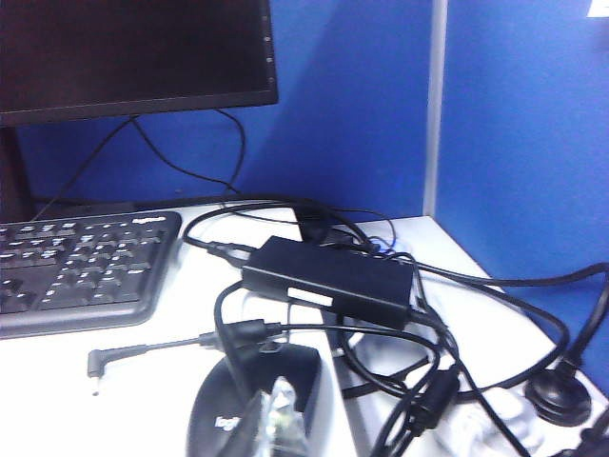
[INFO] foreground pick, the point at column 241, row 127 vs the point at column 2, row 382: point at column 2, row 382
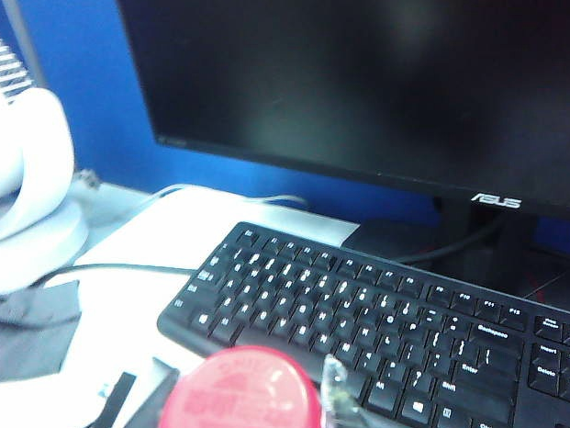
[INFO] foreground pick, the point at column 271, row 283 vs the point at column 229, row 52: point at column 229, row 52
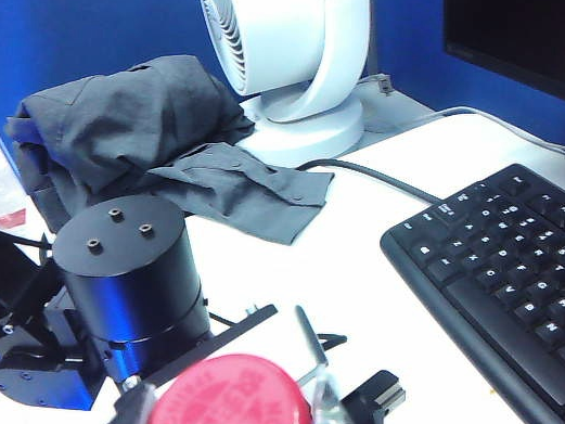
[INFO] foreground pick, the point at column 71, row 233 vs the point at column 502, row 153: point at column 71, row 233
